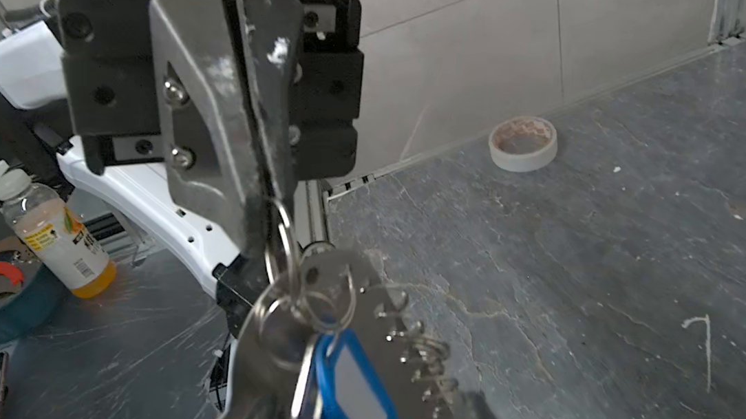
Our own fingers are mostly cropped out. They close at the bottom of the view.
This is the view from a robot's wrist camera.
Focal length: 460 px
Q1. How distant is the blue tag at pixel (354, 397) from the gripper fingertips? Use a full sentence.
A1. The straight-line distance between the gripper tips and the blue tag at pixel (354, 397) is 0.4cm.

